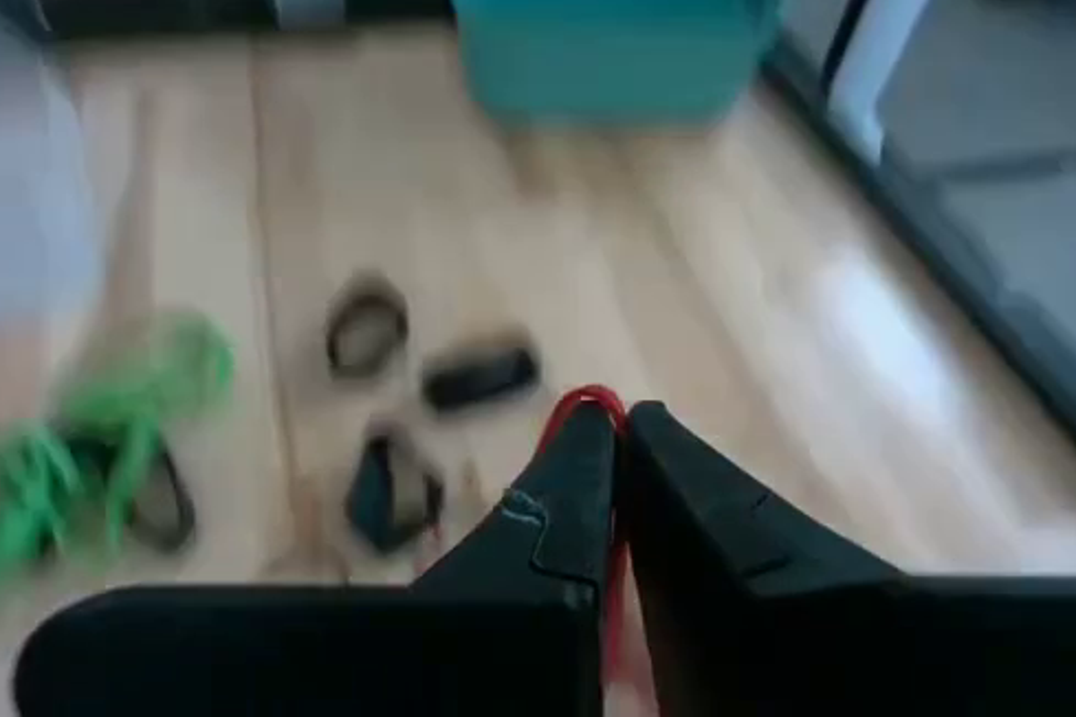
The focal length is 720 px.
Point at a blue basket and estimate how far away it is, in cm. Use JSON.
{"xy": [599, 45], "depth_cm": 40.6}
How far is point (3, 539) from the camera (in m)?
0.24
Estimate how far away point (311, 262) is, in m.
0.37
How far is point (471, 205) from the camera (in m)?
0.41
